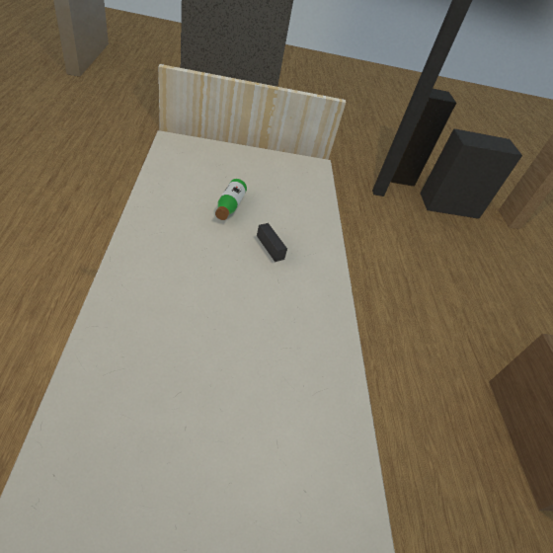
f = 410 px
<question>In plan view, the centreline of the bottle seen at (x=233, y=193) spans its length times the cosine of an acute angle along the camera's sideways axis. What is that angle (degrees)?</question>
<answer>76</answer>
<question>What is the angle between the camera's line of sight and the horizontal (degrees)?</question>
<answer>45</answer>
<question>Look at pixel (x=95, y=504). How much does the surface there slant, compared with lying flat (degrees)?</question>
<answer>0</answer>
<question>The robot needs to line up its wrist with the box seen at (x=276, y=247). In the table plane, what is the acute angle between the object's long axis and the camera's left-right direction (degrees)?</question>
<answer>61</answer>
